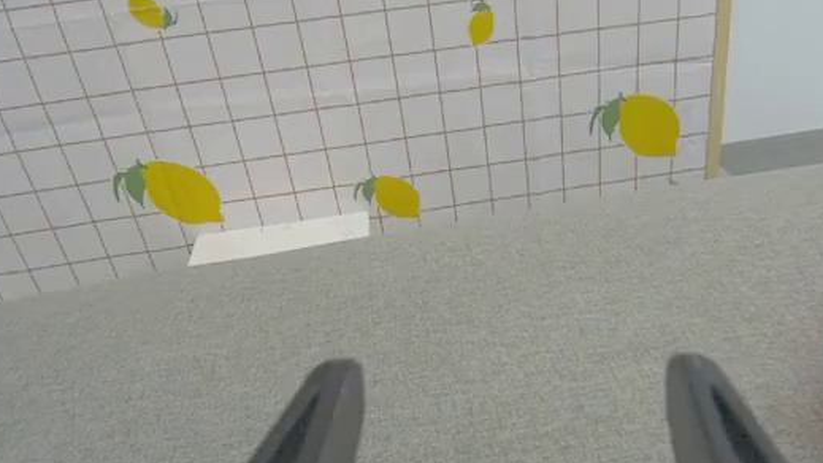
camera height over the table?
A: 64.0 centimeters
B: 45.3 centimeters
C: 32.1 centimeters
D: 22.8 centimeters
D
